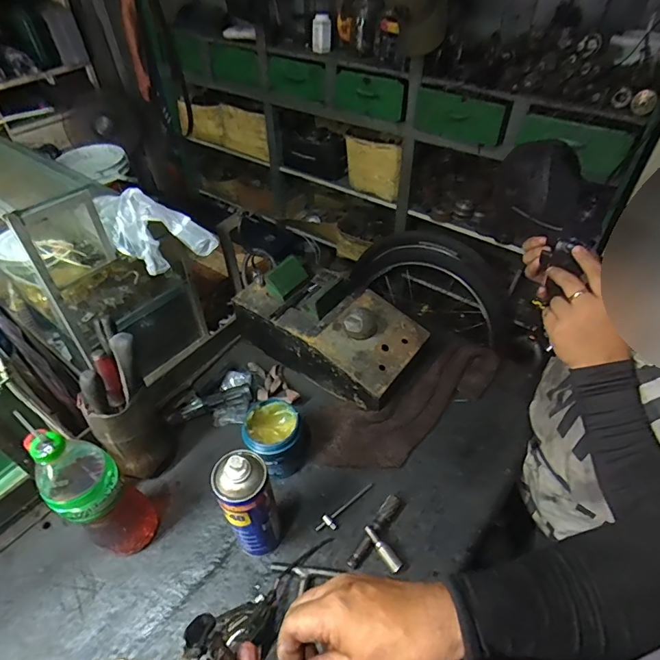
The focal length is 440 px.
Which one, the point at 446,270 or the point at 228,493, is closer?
the point at 228,493

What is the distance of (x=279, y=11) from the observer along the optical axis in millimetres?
1671

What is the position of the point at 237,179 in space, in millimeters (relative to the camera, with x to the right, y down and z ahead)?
(-451, -740, 2154)

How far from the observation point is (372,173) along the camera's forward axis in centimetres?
159.4

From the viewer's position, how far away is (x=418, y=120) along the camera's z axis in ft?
4.399

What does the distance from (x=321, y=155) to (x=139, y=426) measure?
136.7 cm

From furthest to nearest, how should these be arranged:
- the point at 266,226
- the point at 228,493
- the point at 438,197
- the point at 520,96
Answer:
the point at 266,226 → the point at 438,197 → the point at 520,96 → the point at 228,493

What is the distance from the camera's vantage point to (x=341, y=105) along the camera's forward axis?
153.3cm

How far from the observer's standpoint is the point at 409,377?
81.9 cm

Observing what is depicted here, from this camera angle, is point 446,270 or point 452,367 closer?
point 452,367

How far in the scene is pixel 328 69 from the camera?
144.2cm

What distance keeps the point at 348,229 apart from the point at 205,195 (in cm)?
82.5

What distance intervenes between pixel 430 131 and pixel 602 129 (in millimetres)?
467

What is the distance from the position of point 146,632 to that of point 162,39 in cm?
201.1

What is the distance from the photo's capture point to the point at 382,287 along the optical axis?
5.694 ft

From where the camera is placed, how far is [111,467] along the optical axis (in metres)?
0.533

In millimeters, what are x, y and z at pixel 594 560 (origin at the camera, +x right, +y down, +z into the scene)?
(218, 190, 362)

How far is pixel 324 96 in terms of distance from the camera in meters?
1.521

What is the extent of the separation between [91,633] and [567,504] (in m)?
0.688

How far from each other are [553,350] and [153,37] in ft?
6.655

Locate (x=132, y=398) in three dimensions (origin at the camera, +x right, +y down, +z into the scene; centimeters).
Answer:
(-28.0, 9.6, 62.2)

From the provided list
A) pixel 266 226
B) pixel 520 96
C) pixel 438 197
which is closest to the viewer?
pixel 520 96

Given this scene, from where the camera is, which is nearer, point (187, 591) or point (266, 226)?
point (187, 591)
